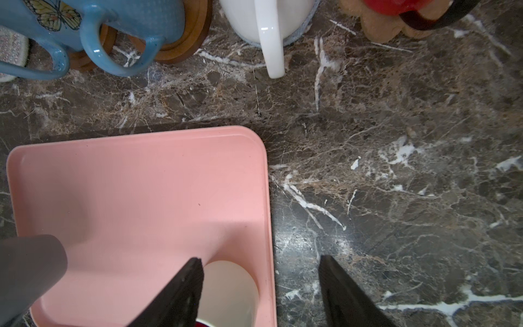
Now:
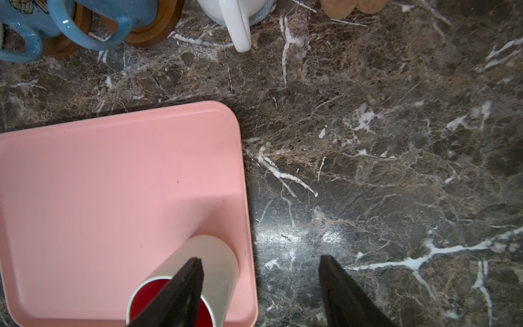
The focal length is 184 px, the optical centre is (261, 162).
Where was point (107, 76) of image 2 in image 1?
[130, 92]
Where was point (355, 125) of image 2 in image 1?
[391, 159]
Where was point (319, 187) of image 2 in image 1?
[348, 221]
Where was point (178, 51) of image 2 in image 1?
[204, 70]
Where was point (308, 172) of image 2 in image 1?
[337, 204]
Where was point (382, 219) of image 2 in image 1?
[415, 260]
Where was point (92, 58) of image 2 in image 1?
hidden
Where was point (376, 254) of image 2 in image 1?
[405, 295]
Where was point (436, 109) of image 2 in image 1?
[486, 147]
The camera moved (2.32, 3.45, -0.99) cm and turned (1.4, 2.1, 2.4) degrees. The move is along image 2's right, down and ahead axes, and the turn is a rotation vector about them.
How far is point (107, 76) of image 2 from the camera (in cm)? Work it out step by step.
Same point in image 1: (130, 92)
Lens distortion: small, but non-square pixels can throw off triangulation
Depth ≈ 24.2 cm
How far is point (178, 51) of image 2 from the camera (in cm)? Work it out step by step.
Same point in image 1: (204, 70)
Lens distortion: small, but non-square pixels can throw off triangulation
Depth ≈ 22.7 cm
